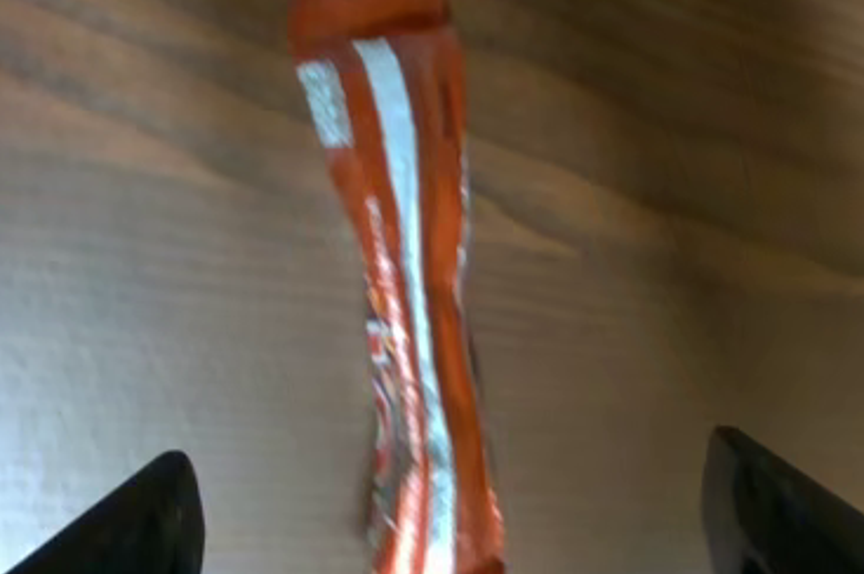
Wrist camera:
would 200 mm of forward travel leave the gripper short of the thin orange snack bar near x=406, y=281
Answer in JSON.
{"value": false}
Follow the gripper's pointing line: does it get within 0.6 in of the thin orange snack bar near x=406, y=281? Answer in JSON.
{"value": false}
